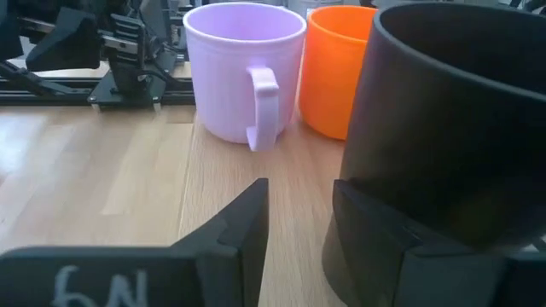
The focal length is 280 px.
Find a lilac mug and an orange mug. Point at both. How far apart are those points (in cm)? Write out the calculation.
Lilac mug: pixel (243, 34), depth ≈ 23.1 cm
Orange mug: pixel (338, 24), depth ≈ 22.9 cm
Offset across the image ≈ 7.9 cm
Depth offset = 23.1 - 22.9 = 0.2 cm
Distance = √(offset across the image² + depth offset²) = √(7.9² + 0.2²) = 7.9 cm
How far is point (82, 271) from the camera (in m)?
0.034
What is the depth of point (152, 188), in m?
0.371
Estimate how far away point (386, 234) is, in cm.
6.7
